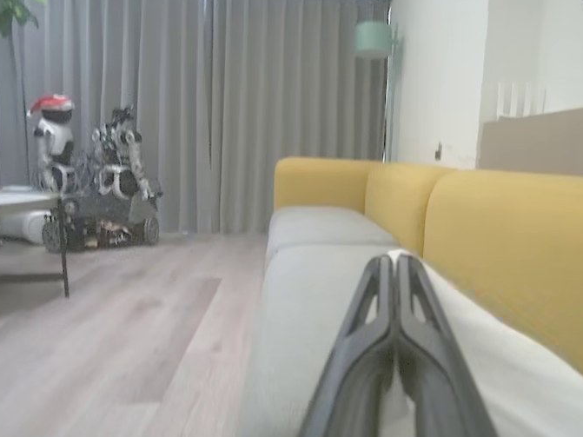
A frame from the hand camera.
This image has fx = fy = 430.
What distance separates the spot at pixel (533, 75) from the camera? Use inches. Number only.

70.1

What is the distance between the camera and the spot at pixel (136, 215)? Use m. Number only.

3.323

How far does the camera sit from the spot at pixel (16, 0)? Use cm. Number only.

294.8

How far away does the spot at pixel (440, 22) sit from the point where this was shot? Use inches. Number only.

93.2

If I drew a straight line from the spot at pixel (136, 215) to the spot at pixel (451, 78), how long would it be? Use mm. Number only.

2348

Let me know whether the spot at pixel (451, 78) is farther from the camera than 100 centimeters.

yes

